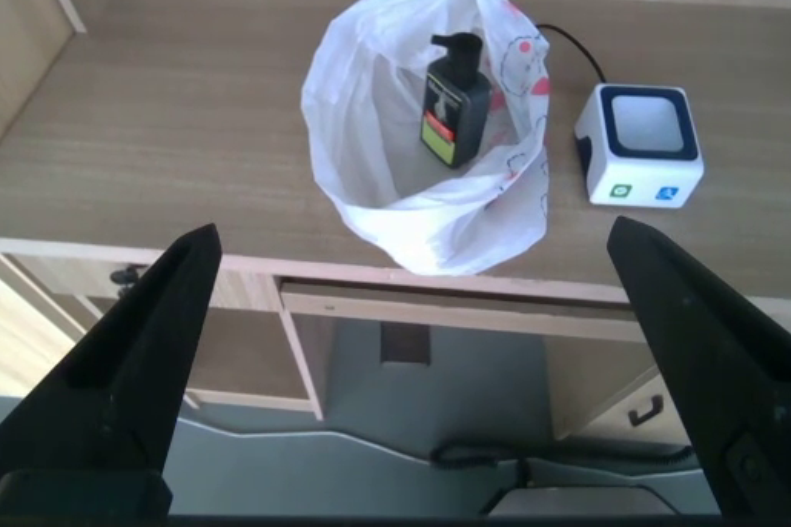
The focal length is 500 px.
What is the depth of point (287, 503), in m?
1.010
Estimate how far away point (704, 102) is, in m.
0.603
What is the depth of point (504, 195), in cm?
47.6
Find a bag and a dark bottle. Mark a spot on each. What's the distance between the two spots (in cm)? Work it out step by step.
Bag: pixel (452, 220), depth: about 41.8 cm
Dark bottle: pixel (460, 88), depth: about 45.9 cm
Gap in the image plane: about 12.5 cm
Depth gap = 45.9 - 41.8 = 4.1 cm
Straight-line distance = sqrt(gap in the image plane^2 + depth gap^2) = sqrt(12.5^2 + 4.1^2) = 13.2 cm
